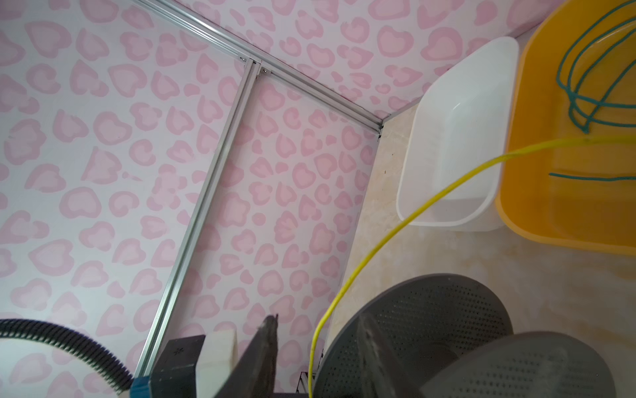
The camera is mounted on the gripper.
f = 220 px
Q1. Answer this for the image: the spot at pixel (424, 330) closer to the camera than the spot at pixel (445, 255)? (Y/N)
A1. Y

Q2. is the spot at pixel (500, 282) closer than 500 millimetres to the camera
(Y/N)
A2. Y

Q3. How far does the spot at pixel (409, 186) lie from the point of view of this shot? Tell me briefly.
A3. 388 millimetres from the camera.

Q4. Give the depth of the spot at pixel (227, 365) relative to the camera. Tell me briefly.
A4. 134 millimetres from the camera.

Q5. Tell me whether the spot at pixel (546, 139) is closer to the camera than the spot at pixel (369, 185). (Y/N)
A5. Y

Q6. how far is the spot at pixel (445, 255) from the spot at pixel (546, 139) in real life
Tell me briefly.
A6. 181 millimetres or so.

